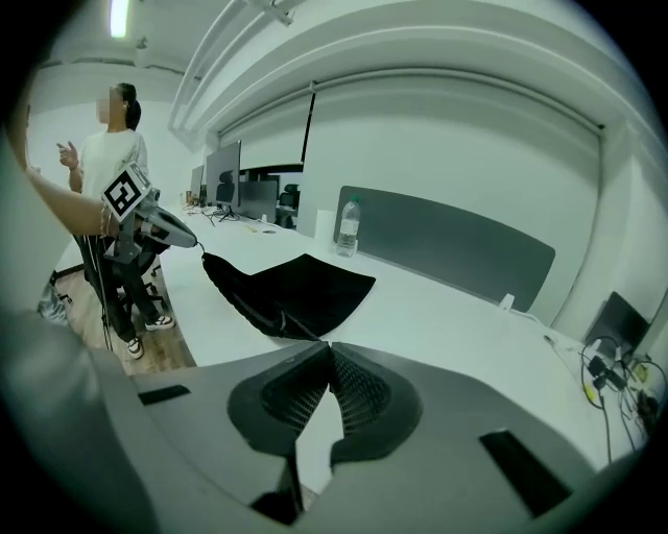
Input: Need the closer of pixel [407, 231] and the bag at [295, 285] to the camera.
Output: bag at [295, 285]
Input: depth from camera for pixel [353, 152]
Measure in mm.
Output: 768
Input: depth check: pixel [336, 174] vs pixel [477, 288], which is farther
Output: pixel [336, 174]
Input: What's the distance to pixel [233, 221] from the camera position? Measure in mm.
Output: 869
